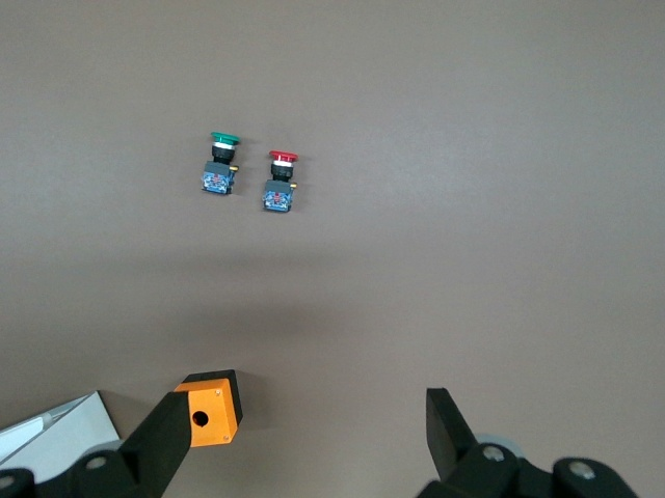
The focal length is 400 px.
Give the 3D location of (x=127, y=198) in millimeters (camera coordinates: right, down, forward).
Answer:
(-294, -74, 565)

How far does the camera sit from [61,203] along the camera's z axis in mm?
568

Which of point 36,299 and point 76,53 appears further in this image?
point 36,299

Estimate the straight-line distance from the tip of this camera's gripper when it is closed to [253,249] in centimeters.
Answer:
42.4

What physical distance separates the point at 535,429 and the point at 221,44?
0.705 meters

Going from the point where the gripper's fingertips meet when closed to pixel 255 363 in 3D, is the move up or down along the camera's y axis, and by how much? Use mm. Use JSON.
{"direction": "down", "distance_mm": 107}

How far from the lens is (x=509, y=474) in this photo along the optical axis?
0.097m

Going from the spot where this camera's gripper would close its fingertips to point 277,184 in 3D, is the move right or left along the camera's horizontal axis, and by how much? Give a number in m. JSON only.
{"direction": "left", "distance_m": 0.064}

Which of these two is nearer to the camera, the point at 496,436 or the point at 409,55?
the point at 409,55

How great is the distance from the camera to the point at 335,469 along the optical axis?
0.609 m

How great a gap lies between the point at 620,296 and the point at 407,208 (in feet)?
1.069

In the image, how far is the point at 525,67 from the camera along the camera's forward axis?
0.526 metres

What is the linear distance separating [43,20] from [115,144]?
185mm

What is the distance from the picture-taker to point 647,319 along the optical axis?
0.563 metres

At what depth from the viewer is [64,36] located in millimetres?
539

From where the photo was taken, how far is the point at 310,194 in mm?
558

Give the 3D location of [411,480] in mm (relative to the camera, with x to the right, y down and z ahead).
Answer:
(117, 351, 607)

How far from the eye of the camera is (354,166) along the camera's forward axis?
55.1 cm

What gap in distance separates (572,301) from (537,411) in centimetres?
17.0

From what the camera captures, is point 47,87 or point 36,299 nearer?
point 47,87

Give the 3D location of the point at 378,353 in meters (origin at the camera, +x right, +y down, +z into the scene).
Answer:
(0.063, 0.149, 0.583)

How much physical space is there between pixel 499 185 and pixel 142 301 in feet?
1.743

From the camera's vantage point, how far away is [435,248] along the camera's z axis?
56.1 centimetres

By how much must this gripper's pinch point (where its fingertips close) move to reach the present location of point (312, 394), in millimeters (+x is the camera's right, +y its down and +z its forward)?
(-23, 154, 430)

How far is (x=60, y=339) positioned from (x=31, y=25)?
1.445ft
